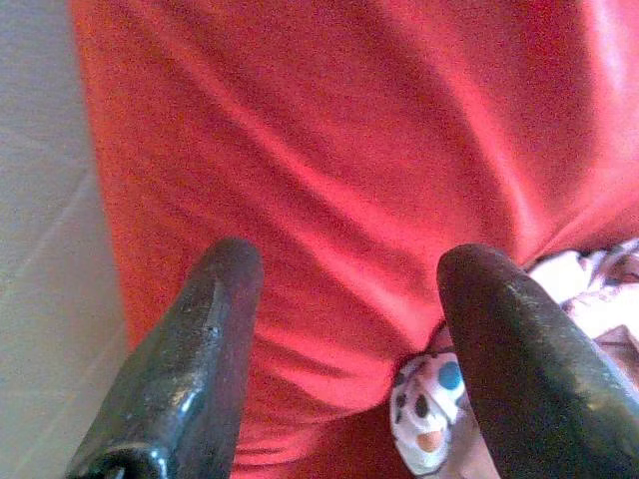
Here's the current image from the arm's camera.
> Along the viewing direction, how far away is the red cushion at (348,151)?
I'd estimate 0.139 m.
> Is it the case that pixel (482,305) is closer to the camera than pixel (514,75)?
Yes
> Range to pixel (434,81)?
It's roughly 0.128 m from the lens.
> How far into the scene is pixel (244,294), counting from the camera?
0.082 m or so.
> Tell me if pixel (521,69) is beyond 0.3 m from the camera.
No
> whether pixel (233,311) is farther from the viewer than pixel (8,270)
No
